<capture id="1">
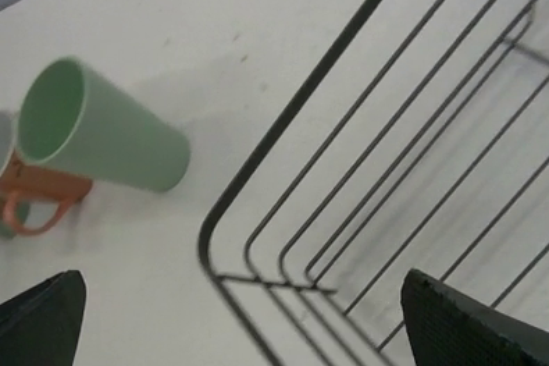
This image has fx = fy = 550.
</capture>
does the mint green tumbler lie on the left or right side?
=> Left
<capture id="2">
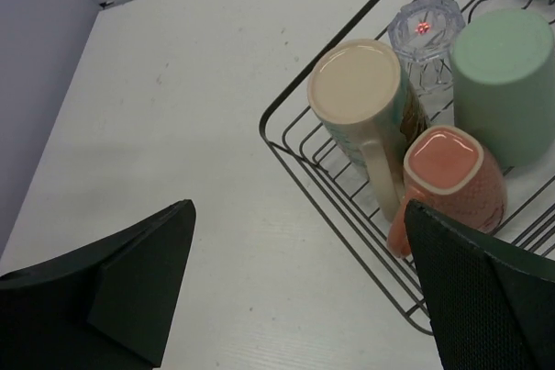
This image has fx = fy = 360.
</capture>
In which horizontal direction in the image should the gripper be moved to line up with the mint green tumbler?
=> Right
